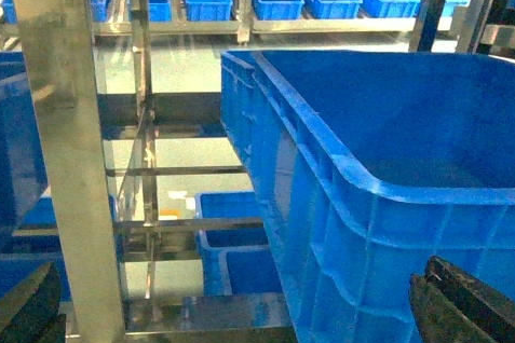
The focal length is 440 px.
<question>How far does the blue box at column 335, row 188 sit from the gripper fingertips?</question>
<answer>168mm</answer>
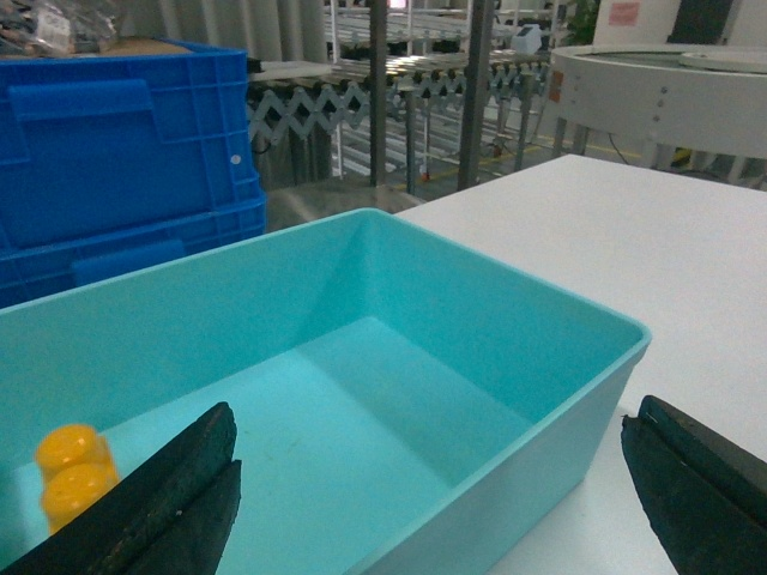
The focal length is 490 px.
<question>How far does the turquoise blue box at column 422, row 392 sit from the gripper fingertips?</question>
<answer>245mm</answer>
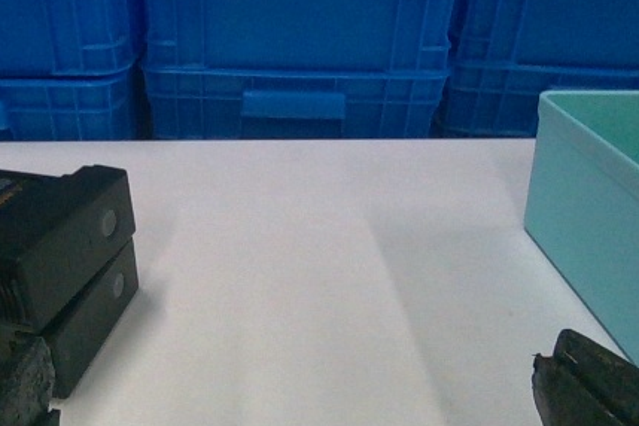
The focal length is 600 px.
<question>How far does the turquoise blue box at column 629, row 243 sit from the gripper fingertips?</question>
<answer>287mm</answer>
